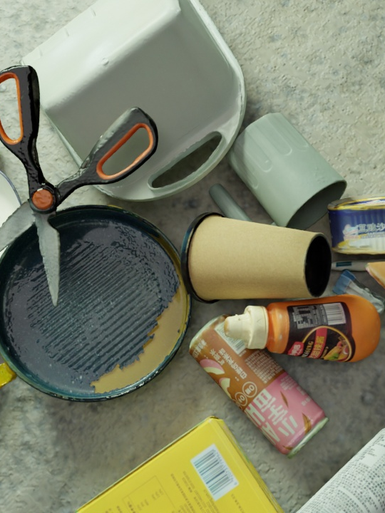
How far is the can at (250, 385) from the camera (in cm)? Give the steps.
Edges: (203, 326), (311, 438)
Real span across the line of sight ≈ 15.3 cm
Span in the image = √((311 − 203)² + (438 − 326)²) = 156 px
Focal length ≈ 650 px
Depth = focal length × real span / span in the image = 650 × 15.3 / 156 = 63.8 cm
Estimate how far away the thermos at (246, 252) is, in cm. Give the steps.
Edges: (180, 255), (331, 255)
Real span across the line of sight ≈ 14.7 cm
Span in the image = 331 − 180 = 151 px
Depth = focal length × real span / span in the image = 650 × 14.7 / 151 = 63.3 cm
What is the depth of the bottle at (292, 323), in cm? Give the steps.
Edges: (223, 327), (379, 327)
Real span across the line of sight ≈ 15.0 cm
Span in the image = 379 − 223 = 156 px
Depth = focal length × real span / span in the image = 650 × 15.0 / 156 = 62.5 cm
